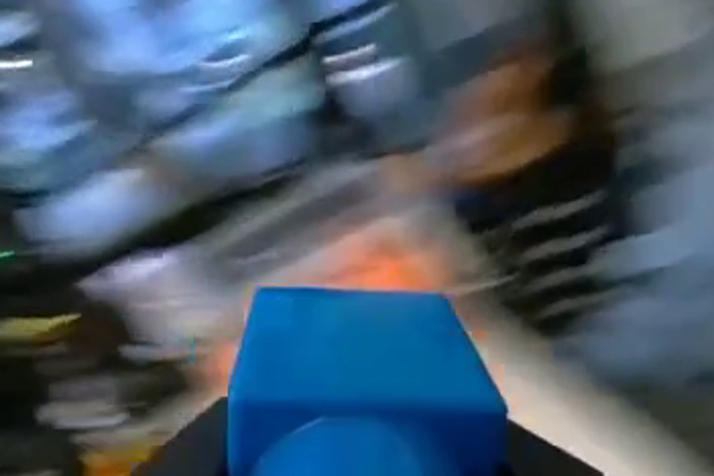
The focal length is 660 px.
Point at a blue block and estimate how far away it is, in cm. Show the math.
Location: (352, 354)
Edge pixels: (231, 387), (501, 396)
Size in the image = sqrt((501 - 231)^2 + (396 - 387)^2) = 270 px
Real size: about 2.8 cm
Distance from the camera = focal length * real size / size in the image = 660 * 2.8 / 270 = 6.8 cm
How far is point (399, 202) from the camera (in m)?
0.734
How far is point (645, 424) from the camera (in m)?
0.436
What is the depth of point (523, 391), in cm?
52.0
